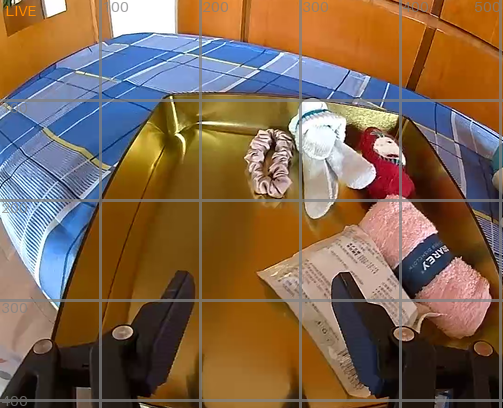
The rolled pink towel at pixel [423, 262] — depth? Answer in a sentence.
In this image, the depth of the rolled pink towel at pixel [423, 262] is roughly 6.7 inches.
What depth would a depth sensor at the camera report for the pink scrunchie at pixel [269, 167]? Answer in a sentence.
The camera is separated from the pink scrunchie at pixel [269, 167] by 9.7 inches.
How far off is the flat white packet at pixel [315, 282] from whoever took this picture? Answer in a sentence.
The picture puts the flat white packet at pixel [315, 282] at a depth of 6.8 inches.
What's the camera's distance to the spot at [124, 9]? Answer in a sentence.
Relative to the camera, the spot at [124, 9] sits at a depth of 49.9 inches.
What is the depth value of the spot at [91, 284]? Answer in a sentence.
From the viewpoint of this photo, the spot at [91, 284] is 6.0 inches away.
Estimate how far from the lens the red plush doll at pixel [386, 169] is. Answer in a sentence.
The camera is separated from the red plush doll at pixel [386, 169] by 9.4 inches.
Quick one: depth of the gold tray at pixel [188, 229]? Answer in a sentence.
The gold tray at pixel [188, 229] appears at a camera distance of 8.8 inches.
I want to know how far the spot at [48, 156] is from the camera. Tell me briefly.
The scene depth at the spot at [48, 156] is 10.7 inches.
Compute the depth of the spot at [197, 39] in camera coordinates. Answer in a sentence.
The spot at [197, 39] appears at a camera distance of 22.3 inches.
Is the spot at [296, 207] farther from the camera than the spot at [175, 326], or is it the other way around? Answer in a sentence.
Ranking the spot at [296, 207] and the spot at [175, 326] by depth, the farther comes out as the spot at [296, 207].
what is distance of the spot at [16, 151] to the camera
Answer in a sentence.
The distance between the lens and the spot at [16, 151] is 11.1 inches.
